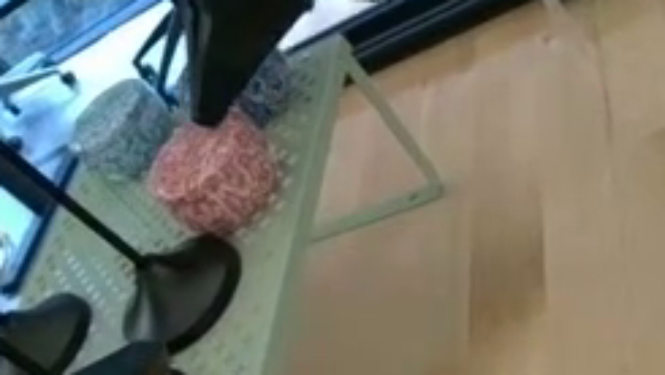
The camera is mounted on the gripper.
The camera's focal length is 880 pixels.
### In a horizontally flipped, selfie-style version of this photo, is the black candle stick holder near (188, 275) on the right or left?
Right

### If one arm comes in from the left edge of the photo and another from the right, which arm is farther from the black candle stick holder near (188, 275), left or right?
Right

